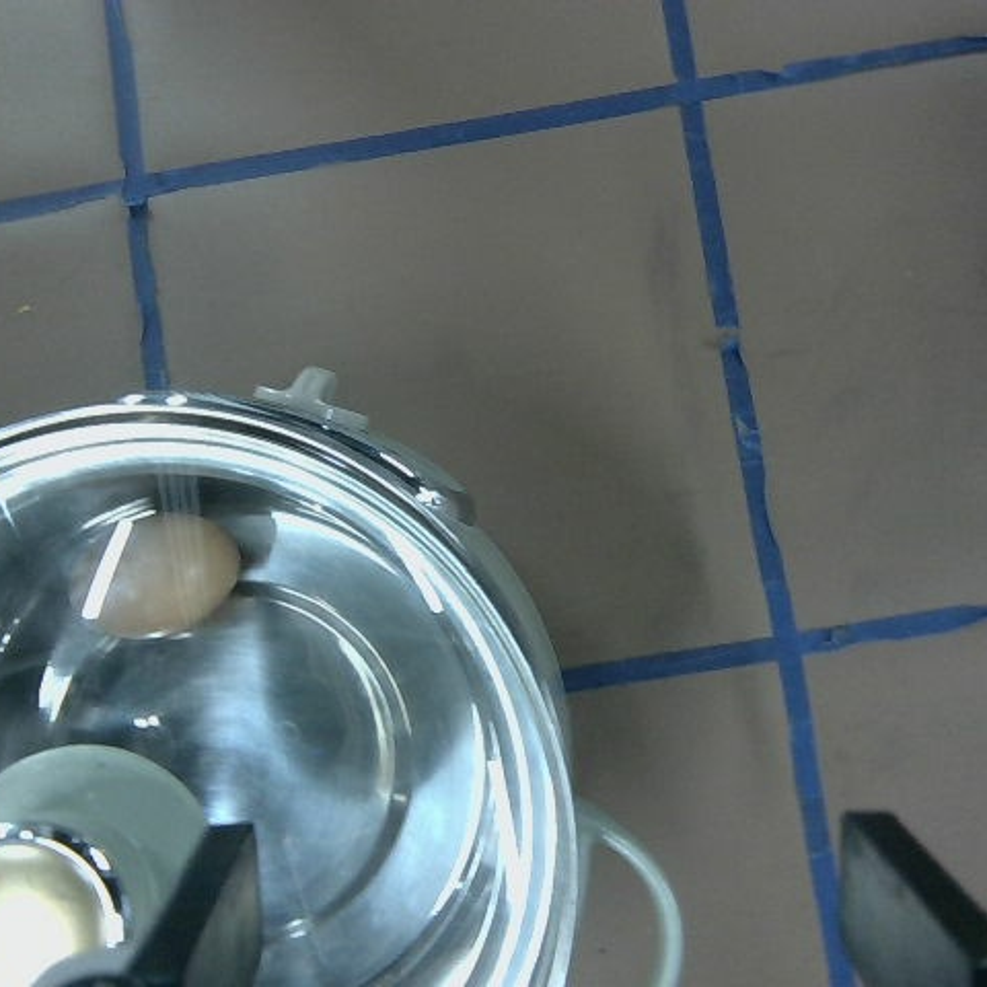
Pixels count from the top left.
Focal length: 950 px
Edge to edge, the brown egg near (x=159, y=576) spans 2.2 inches.
The distance between the lens and the brown egg near (x=159, y=576) is 13.0 inches.
